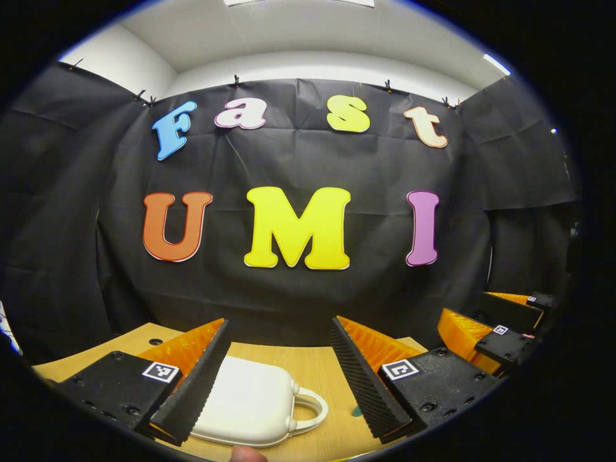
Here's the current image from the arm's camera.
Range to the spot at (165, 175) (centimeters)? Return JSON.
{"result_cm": 62.9}
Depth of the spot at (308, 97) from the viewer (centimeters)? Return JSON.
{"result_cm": 67.5}
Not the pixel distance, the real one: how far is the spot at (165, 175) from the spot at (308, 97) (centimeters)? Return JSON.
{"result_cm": 68.4}
